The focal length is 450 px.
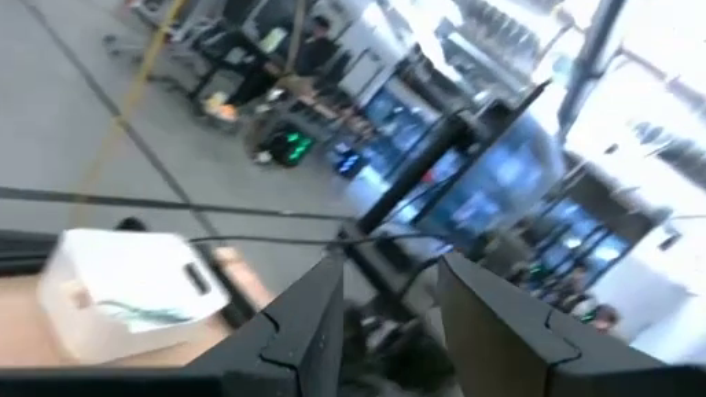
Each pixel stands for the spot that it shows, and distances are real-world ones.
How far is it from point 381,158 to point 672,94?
2823 mm

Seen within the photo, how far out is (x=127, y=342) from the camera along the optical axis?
19.47 inches

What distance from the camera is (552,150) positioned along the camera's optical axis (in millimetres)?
1245

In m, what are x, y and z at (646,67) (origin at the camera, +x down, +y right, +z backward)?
(-1.129, 2.535, -3.829)

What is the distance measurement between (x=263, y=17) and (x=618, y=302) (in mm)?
4644

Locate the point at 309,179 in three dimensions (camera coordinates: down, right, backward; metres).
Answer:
(-0.237, -0.531, -5.456)

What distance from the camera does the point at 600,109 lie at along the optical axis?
429.8 cm

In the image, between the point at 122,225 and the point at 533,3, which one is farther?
the point at 533,3

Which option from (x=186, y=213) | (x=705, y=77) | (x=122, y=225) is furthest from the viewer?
(x=705, y=77)

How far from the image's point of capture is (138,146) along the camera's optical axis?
3066mm

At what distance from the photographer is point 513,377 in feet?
0.229

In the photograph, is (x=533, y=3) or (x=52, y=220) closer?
(x=52, y=220)

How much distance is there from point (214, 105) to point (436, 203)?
4.021 metres

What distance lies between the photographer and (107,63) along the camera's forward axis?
3.745 metres

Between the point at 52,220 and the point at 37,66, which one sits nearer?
the point at 52,220

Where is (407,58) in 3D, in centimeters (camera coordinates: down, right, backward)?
(-154.6, 59.7, -489.2)

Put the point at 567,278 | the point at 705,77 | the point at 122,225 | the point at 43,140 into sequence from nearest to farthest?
the point at 122,225 < the point at 43,140 < the point at 705,77 < the point at 567,278

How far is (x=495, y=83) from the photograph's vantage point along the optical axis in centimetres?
468.8

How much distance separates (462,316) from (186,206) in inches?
118.75

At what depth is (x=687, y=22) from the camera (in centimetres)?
329.9

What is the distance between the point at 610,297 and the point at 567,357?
5.363m

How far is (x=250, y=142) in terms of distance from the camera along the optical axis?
4.877 meters

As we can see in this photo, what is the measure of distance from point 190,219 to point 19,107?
1.100 metres
